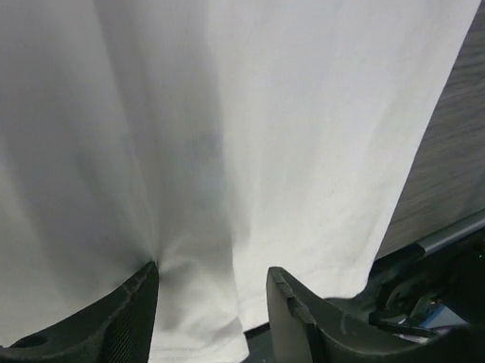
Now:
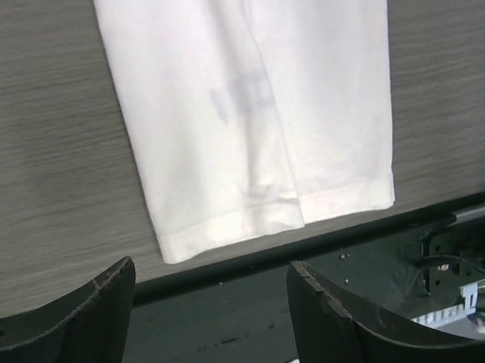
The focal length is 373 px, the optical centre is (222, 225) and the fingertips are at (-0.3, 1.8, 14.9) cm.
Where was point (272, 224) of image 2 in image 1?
out of view
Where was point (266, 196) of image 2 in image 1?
[194, 338]
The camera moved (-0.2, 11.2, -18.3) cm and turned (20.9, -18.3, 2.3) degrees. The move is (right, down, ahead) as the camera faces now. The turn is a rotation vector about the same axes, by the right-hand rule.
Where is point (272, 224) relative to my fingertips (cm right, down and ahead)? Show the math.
In image 1: out of view, so can't triangulate
Depth ≈ 30.9 cm
Right of the camera = (x - centre x) * depth / focal length = (272 - 222) * 30.9 / 373 = 4.1 cm
Down from the camera = (y - centre y) * depth / focal length = (224 - 225) * 30.9 / 373 = -0.1 cm
From the fingertips = (right, down, depth) - fingertips = (4.1, -0.1, 30.9) - (-0.3, 1.8, 14.9) = (4.4, -1.9, 16.0) cm
Between the fingers? no
